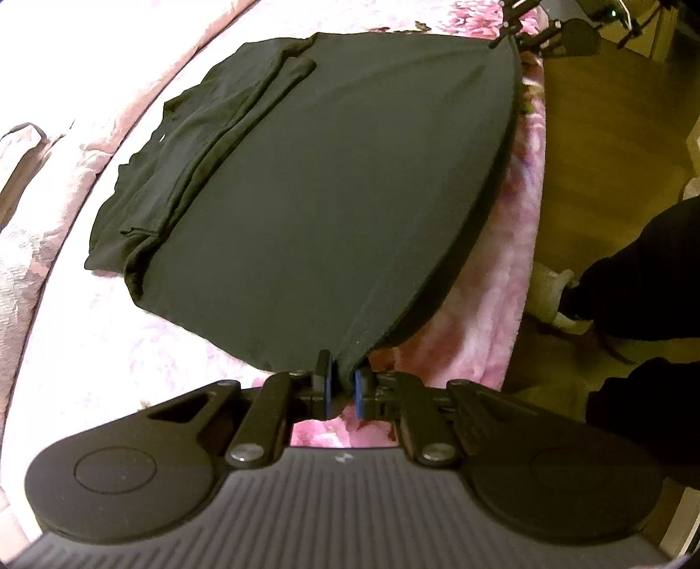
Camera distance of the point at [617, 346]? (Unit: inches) 22 in
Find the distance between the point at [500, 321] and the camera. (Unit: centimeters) 22 cm
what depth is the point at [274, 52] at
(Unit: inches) 17 in
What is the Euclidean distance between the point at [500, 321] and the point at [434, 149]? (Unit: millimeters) 176 mm
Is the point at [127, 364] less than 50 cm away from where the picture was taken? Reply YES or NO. YES
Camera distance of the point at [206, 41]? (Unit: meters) 0.65 m
